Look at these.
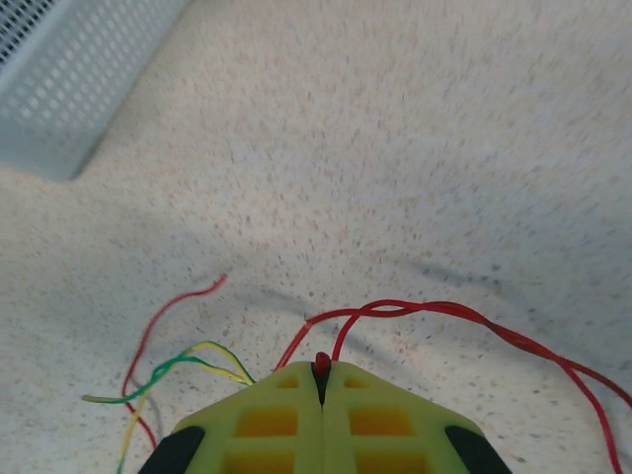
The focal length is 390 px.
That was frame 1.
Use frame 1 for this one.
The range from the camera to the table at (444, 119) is 27.0 centimetres.
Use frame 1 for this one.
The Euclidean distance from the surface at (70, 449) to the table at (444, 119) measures 33.7 centimetres.
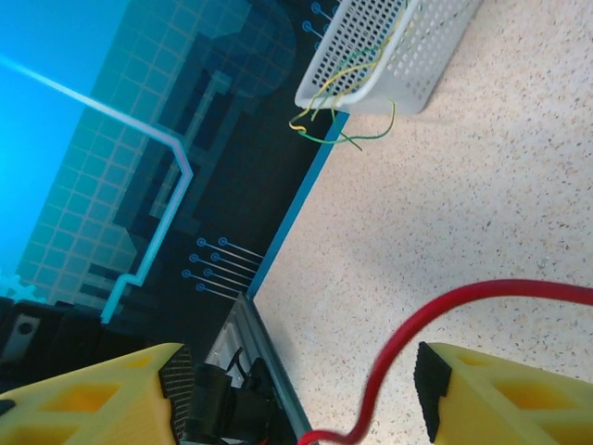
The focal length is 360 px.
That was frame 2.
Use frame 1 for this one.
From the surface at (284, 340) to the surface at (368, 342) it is 5.3 centimetres.
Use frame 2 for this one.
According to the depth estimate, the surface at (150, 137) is 64.7 centimetres from the camera.
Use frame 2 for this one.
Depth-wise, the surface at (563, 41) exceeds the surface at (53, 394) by 27.1 centimetres.
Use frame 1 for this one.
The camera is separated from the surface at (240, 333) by 25.0 centimetres.
